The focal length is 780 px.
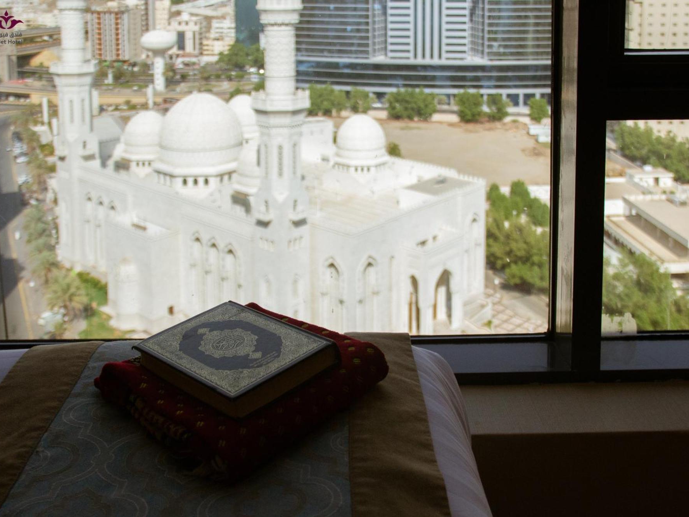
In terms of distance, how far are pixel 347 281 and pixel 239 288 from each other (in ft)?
1.11

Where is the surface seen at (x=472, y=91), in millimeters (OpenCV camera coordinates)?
(361, -469, 2201)

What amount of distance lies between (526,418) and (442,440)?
2.78ft

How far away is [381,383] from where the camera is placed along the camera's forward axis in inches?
45.0

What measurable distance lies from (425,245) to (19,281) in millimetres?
1194

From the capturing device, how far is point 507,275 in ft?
7.37

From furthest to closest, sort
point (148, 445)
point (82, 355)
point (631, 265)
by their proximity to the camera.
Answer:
point (631, 265)
point (82, 355)
point (148, 445)

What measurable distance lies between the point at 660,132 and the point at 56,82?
166 centimetres

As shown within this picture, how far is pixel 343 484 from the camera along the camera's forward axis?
0.88m

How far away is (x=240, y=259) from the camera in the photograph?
7.89 ft

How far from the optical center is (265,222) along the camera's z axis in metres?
2.36

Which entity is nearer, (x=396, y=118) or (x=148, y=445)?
(x=148, y=445)

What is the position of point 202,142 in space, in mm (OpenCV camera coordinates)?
(-414, -337, 2296)

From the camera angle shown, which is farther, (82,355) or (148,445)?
(82,355)

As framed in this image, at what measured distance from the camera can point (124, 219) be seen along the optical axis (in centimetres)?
240

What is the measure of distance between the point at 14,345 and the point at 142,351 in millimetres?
1252

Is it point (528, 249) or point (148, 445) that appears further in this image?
point (528, 249)

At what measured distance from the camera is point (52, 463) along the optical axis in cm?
93

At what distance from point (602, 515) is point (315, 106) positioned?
1.31m

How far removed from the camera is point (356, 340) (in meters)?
1.18

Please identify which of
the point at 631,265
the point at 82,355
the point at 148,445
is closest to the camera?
the point at 148,445

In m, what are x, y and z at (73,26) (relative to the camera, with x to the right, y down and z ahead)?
(-0.77, -0.66, 2.23)

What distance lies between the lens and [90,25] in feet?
7.37
